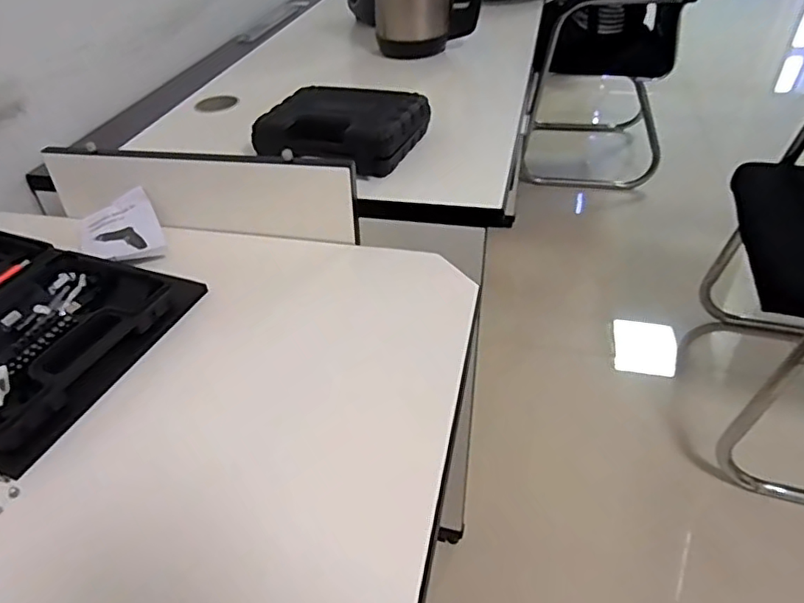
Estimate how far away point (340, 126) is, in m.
0.750
